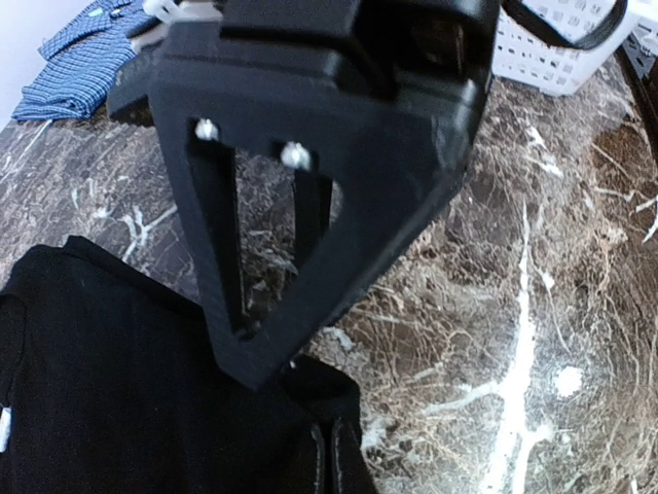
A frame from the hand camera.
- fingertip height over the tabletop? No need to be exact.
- 2 inches
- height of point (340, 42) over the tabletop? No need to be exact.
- 5 inches
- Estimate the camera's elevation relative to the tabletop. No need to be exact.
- 6 inches
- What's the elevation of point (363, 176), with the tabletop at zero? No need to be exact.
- 4 inches
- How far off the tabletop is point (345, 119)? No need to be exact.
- 5 inches
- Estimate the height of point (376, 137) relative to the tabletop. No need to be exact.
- 5 inches
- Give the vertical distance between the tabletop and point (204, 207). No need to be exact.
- 4 inches
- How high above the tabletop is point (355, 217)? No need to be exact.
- 4 inches
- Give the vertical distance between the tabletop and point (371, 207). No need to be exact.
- 4 inches
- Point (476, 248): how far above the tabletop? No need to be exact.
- 0 inches
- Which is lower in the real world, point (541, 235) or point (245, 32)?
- Point (541, 235)
